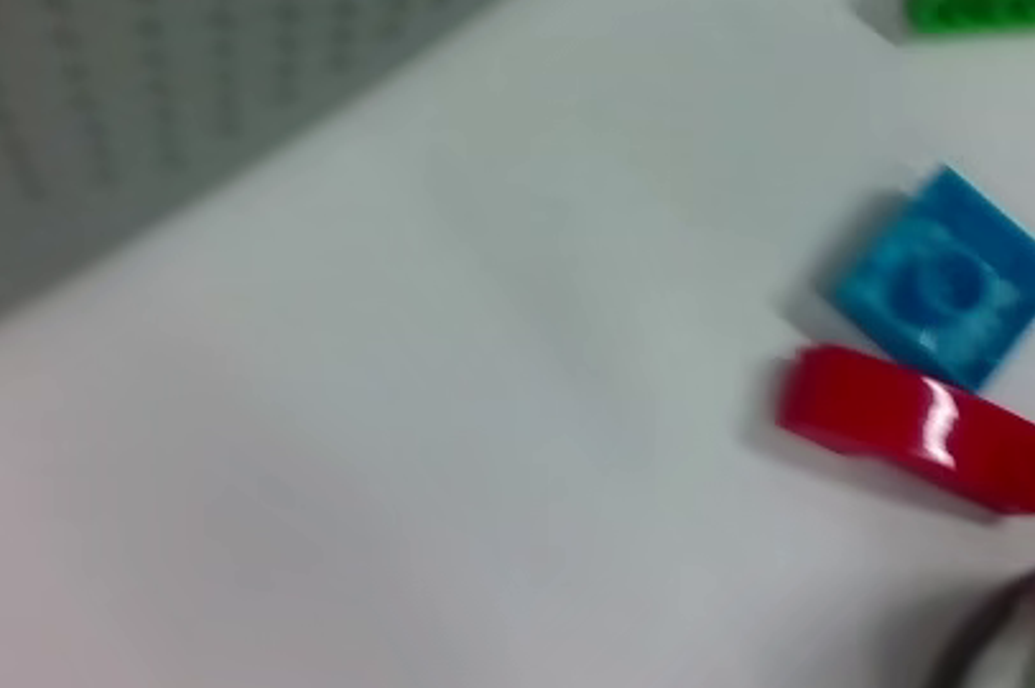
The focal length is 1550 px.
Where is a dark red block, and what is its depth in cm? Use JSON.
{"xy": [850, 401], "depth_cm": 27.6}
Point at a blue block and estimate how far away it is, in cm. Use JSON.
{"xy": [952, 284], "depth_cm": 28.8}
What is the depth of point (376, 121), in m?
0.290
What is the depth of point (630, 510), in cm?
27.6
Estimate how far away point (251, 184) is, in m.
0.282
